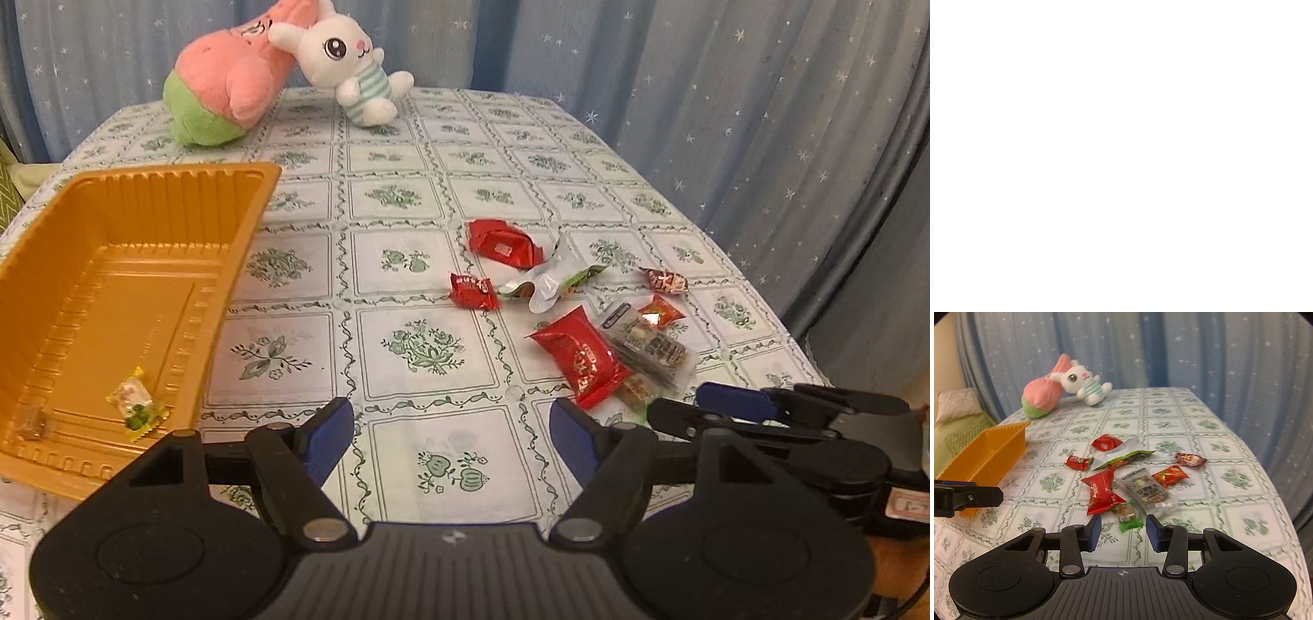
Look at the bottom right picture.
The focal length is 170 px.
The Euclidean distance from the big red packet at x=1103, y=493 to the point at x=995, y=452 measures 23.2 cm.
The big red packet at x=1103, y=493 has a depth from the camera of 21.5 cm.
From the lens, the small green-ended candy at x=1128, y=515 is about 19.9 cm away.
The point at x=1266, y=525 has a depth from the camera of 16.5 cm.
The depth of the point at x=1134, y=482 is 23.0 cm.
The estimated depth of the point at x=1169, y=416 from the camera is 41.0 cm.
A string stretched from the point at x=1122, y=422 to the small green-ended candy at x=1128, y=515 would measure 26.6 cm.
